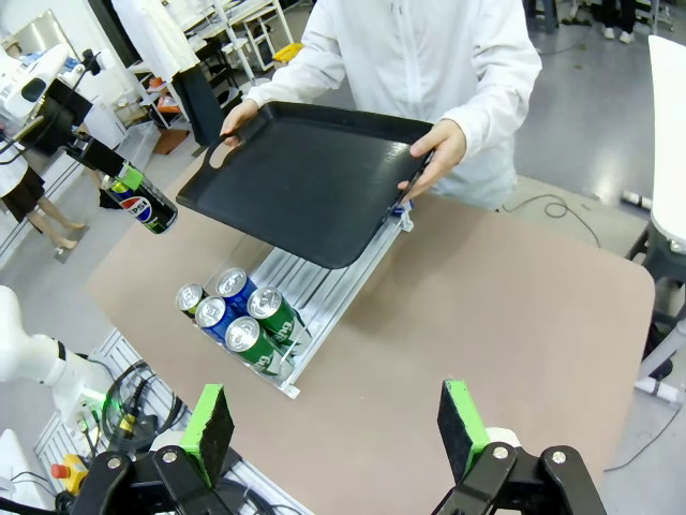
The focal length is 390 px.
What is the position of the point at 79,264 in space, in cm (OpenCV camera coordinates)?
(-203.3, -2.8, 250.9)

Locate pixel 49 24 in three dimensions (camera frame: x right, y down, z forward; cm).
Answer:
(-292.0, -241.9, 245.0)

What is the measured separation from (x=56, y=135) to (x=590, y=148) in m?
2.39

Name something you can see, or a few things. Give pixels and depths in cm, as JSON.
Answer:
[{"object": "tray", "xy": [312, 177], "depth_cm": 60.2}]

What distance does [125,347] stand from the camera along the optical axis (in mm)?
927

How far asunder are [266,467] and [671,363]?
1505mm

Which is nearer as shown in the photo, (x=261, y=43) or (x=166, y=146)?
(x=166, y=146)

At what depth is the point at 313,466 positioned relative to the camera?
51.4cm

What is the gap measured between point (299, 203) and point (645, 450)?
58.51 inches

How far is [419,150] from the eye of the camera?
1.648 ft

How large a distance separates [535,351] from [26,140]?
28.75 inches

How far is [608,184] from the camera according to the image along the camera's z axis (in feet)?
5.55

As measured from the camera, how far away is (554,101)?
2172mm

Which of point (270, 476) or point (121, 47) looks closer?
point (270, 476)

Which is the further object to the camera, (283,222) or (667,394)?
(667,394)

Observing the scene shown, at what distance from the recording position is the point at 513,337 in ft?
1.78

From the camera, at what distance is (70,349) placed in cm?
203.1

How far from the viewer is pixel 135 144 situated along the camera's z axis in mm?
2827
